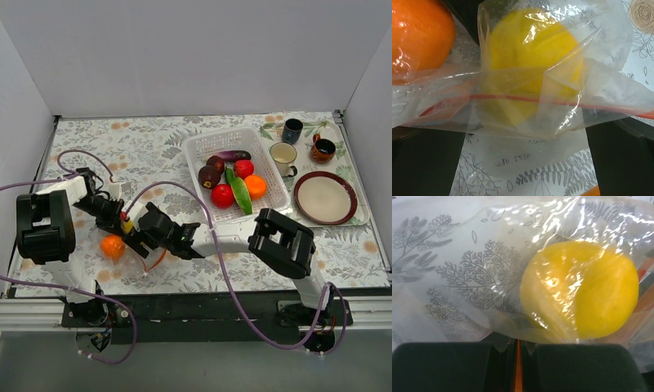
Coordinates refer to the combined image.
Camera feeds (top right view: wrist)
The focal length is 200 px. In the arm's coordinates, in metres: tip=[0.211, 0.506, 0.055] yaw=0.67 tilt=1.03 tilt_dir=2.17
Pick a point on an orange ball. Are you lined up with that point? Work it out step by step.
Orange ball: at (403, 26)
Where the gripper would land, going straight down: (522, 101)
Gap right in the image ≈ -0.073 m
Gap up in the image ≈ 0.040 m
Image right, in the arm's axes = (cos(yaw), sin(yaw)) = (cos(0.67), sin(0.67)) = (0.784, 0.621)
Image up, in the arm's axes = (-sin(yaw), cos(yaw)) = (-0.621, 0.784)
Move = gap right · image right + gap up · image up = -0.073 · (0.784, 0.621) + 0.040 · (-0.621, 0.784) = (-0.082, -0.014) m
Target = tip + move = (0.211, 0.506) + (-0.082, -0.014) = (0.129, 0.492) m
Length of the move = √((-0.082)² + (-0.014)²) = 0.083 m
Lined up (within 0.02 m)? 0.083 ≥ 0.02, so no
